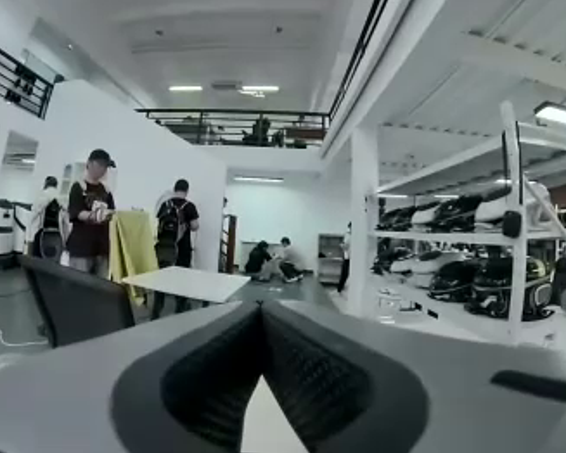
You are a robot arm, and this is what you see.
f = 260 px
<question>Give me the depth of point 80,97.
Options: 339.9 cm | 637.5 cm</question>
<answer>339.9 cm</answer>
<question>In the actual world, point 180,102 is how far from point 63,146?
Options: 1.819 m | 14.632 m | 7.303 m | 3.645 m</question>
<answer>3.645 m</answer>
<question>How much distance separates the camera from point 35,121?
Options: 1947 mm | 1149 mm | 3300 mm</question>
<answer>3300 mm</answer>
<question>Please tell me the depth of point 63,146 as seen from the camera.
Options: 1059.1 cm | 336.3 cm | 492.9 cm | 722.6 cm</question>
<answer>336.3 cm</answer>
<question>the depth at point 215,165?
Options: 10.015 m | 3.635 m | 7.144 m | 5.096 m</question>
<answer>3.635 m</answer>
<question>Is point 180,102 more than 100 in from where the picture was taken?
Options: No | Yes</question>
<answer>Yes</answer>
